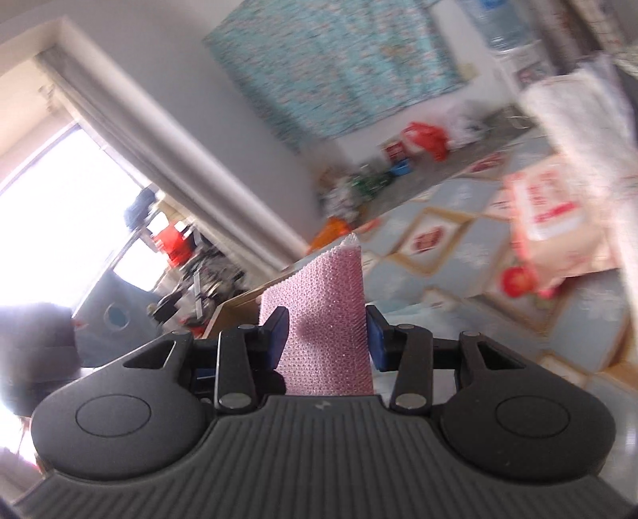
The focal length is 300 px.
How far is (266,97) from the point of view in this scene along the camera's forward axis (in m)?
1.837

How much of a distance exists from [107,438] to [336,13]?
1.831 meters

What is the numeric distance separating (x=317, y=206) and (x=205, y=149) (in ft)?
2.841

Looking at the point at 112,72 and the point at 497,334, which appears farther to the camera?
the point at 112,72

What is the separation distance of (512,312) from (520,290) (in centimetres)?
3.0

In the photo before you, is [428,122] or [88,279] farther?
[88,279]

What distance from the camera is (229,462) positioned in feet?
0.133

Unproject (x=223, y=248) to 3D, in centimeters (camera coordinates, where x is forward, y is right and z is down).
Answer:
(198.9, -71.1, 1.6)

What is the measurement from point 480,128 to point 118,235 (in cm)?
324.3

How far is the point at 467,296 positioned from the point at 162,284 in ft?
9.771

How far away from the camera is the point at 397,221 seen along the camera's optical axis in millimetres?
575

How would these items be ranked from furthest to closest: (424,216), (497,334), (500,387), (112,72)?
(112,72), (424,216), (497,334), (500,387)

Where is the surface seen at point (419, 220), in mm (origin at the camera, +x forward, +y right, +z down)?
(520, 169, -48)

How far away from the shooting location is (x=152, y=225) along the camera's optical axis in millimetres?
2617

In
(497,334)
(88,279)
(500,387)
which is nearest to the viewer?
(500,387)

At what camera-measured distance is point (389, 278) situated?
476 millimetres

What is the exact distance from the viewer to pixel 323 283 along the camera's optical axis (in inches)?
5.44

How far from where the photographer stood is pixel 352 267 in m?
0.138

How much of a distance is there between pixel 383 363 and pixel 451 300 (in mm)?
301

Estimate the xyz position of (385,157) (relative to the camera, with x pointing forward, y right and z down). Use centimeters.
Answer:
(190.3, 39.6, -59.6)

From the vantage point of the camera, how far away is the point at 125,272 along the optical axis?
2.504m

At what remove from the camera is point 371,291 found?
1.601ft

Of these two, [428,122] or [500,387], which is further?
[428,122]
